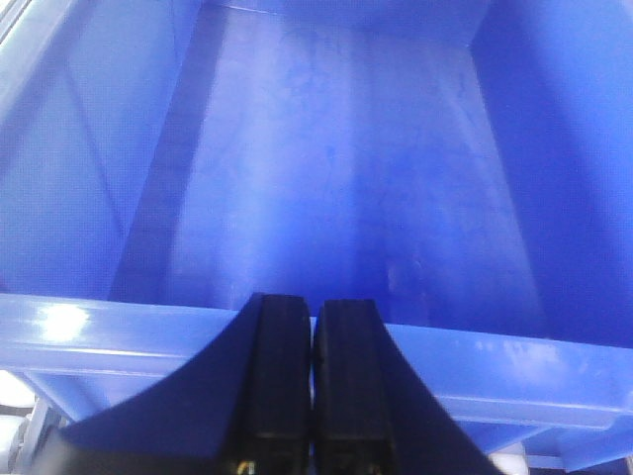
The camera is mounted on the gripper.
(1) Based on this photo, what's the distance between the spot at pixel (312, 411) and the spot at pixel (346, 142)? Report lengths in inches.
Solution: About 15.0 in.
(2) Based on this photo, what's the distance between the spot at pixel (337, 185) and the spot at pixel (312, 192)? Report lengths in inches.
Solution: About 1.0 in.
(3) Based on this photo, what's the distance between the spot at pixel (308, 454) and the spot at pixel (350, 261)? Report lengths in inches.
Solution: About 11.3 in.
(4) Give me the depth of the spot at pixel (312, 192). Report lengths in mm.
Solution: About 402 mm.
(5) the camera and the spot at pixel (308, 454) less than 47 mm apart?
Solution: No
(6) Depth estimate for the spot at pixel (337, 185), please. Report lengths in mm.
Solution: 411 mm or so.
